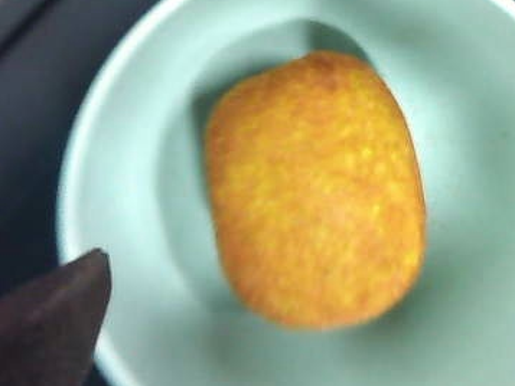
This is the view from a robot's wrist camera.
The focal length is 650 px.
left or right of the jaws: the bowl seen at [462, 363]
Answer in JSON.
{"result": "right"}
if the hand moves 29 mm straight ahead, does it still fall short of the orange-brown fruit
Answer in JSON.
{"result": true}
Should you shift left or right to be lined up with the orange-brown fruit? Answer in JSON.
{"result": "left"}
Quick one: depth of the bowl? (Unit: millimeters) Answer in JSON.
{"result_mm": 169}
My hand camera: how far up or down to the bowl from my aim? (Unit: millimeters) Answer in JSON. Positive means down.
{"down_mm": 50}
